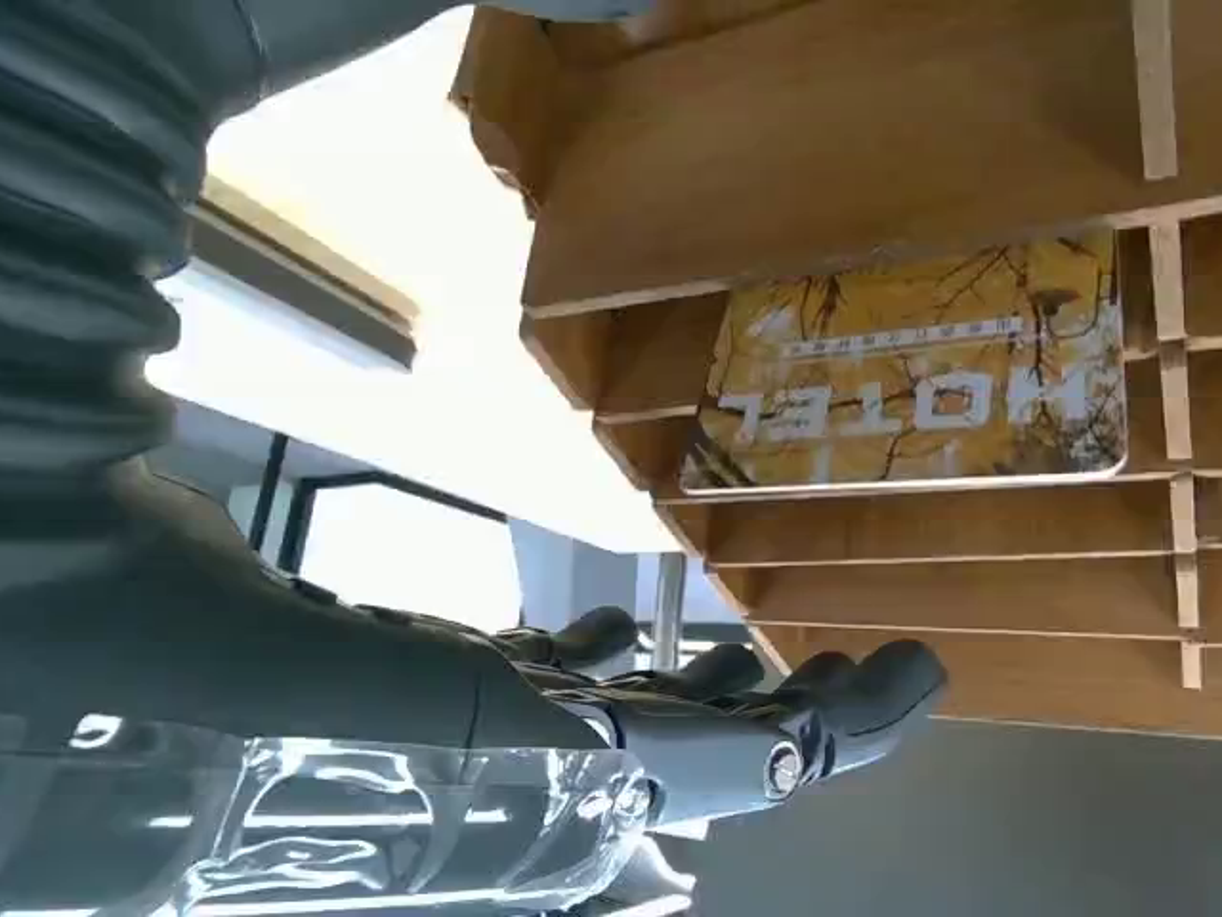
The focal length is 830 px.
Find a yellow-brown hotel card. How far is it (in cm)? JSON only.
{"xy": [919, 369], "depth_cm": 10.0}
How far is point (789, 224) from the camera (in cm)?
11.8
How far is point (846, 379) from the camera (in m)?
0.104
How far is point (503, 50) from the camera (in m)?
0.140
